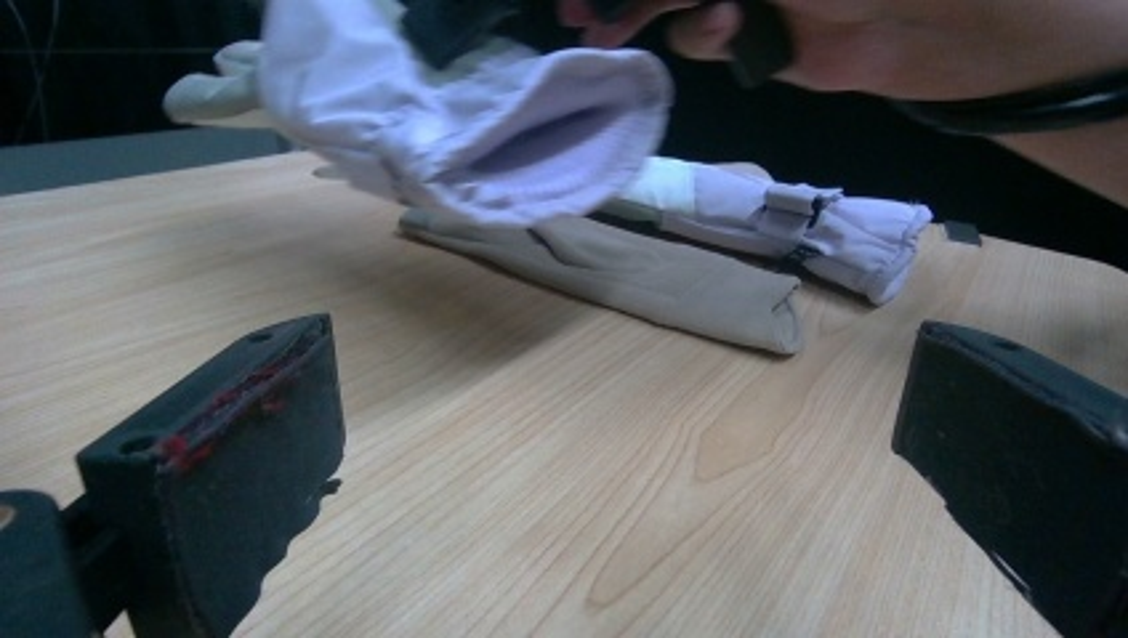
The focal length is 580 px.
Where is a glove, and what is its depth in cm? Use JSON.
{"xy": [504, 139], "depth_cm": 19.1}
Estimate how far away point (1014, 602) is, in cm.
15.3
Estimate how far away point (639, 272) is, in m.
0.322
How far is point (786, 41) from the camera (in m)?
0.216
